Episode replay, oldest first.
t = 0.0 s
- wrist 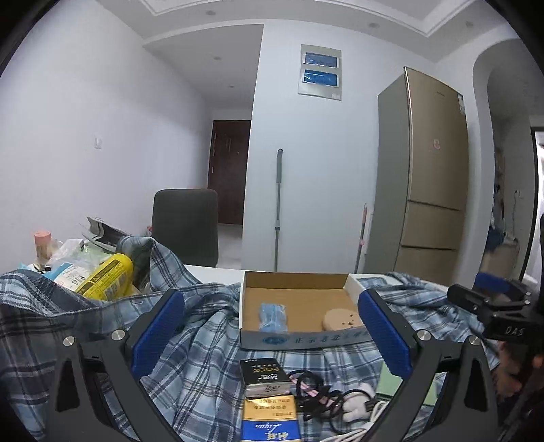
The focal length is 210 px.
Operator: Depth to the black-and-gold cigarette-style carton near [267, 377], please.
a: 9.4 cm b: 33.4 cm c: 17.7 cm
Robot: c: 17.7 cm
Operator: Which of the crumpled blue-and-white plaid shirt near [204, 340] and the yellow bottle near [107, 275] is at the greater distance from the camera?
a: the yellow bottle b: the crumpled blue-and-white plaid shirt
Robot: b: the crumpled blue-and-white plaid shirt
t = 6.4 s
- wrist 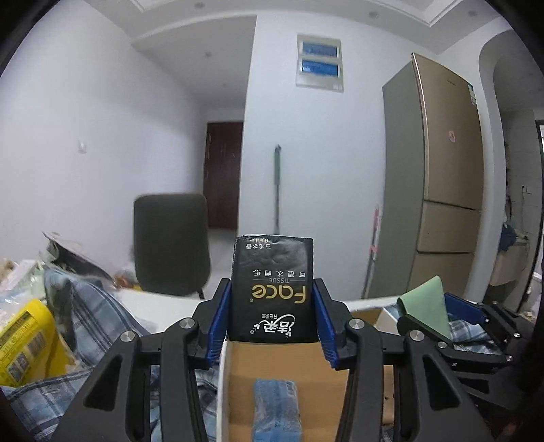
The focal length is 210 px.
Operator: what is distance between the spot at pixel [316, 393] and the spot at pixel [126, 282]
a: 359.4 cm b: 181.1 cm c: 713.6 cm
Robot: b: 181.1 cm
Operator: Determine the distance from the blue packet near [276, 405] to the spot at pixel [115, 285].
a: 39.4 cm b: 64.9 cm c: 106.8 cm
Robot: a: 39.4 cm
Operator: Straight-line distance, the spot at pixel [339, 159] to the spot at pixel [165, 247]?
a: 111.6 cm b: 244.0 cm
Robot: a: 111.6 cm
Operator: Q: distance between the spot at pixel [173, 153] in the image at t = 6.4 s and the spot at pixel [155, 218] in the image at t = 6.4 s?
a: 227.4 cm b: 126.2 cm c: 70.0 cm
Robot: a: 227.4 cm
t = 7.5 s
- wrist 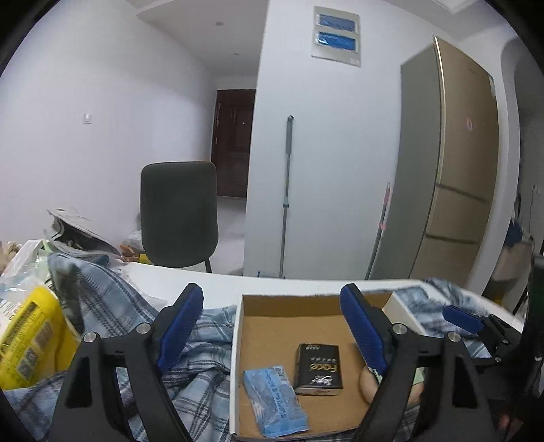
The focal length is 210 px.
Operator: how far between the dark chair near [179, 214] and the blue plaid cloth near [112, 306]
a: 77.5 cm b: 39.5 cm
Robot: a: 77.5 cm
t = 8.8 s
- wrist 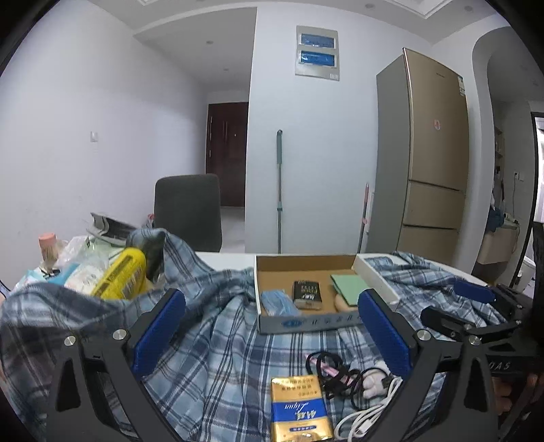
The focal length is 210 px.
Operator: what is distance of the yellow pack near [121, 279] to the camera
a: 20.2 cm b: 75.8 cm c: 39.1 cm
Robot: a: 20.2 cm
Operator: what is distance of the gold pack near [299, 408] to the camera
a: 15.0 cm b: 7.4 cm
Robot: a: 15.0 cm
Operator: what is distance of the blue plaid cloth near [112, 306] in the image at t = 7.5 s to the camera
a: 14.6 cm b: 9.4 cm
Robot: a: 14.6 cm
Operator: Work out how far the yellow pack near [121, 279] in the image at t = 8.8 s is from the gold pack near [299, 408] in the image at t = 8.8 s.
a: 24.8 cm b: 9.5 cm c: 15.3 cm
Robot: a: 24.8 cm
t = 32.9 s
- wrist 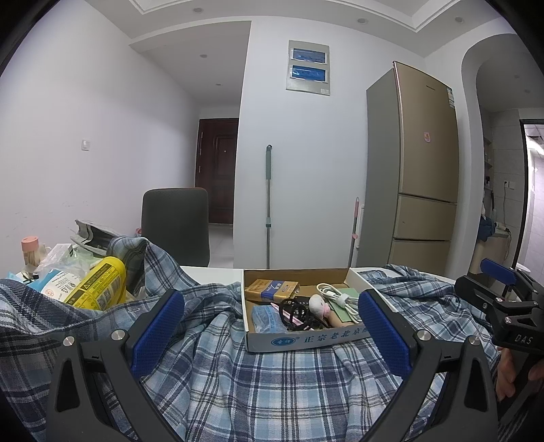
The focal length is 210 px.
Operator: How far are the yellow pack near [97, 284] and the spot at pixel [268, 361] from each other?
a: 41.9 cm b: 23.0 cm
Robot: b: 23.0 cm
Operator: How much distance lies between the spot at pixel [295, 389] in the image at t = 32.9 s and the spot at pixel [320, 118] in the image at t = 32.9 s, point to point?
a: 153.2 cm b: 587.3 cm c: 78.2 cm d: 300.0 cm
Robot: a: 153.2 cm
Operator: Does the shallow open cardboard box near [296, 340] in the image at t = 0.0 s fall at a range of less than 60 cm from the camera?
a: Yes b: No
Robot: a: Yes
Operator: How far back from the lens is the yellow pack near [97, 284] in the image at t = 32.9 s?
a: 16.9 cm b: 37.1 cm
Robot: a: 16.9 cm
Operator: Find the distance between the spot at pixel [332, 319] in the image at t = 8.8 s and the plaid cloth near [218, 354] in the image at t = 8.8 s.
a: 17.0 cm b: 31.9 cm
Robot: a: 17.0 cm
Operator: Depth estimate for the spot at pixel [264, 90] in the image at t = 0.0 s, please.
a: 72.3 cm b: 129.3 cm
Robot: b: 129.3 cm
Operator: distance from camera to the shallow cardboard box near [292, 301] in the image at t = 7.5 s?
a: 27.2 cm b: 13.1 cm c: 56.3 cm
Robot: a: 27.2 cm
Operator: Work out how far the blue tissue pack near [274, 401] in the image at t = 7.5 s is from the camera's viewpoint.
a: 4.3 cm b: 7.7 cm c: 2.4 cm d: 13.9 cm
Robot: d: 13.9 cm
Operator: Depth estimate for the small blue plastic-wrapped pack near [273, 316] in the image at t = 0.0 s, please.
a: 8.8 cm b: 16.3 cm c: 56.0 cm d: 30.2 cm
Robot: d: 30.2 cm
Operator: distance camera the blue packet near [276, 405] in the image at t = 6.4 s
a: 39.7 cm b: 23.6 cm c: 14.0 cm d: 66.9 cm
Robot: c: 14.0 cm
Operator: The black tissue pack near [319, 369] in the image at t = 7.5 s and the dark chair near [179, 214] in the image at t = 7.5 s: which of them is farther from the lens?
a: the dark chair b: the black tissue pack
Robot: a: the dark chair
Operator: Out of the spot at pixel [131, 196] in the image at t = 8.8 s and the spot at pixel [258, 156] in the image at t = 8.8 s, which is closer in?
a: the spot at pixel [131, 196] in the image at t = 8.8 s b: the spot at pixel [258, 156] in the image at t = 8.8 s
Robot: b: the spot at pixel [258, 156] in the image at t = 8.8 s
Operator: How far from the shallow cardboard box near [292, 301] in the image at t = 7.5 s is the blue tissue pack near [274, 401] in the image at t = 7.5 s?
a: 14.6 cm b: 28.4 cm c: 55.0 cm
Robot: a: 14.6 cm
